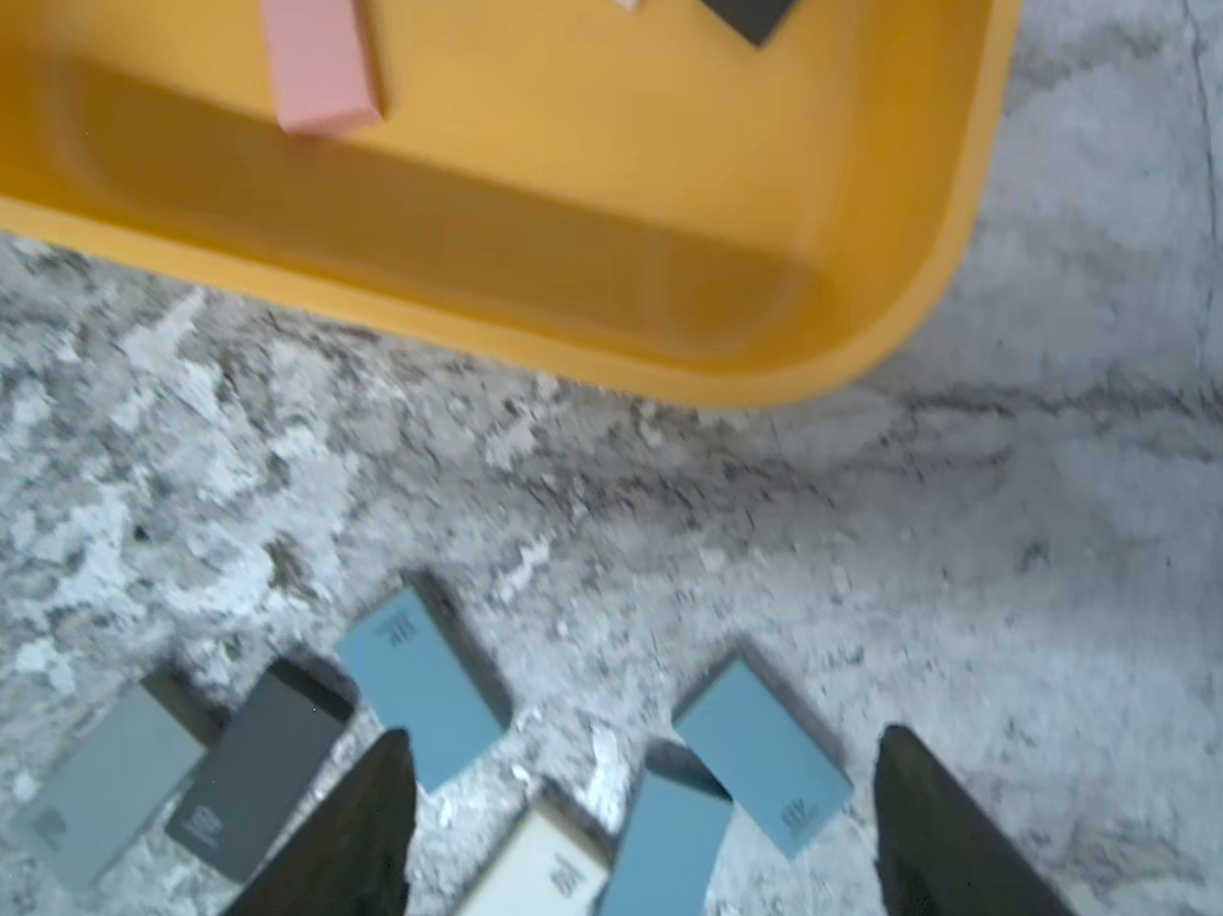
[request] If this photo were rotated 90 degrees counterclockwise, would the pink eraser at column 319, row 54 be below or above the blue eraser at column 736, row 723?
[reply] below
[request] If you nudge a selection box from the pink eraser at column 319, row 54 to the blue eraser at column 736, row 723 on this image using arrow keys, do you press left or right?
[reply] right
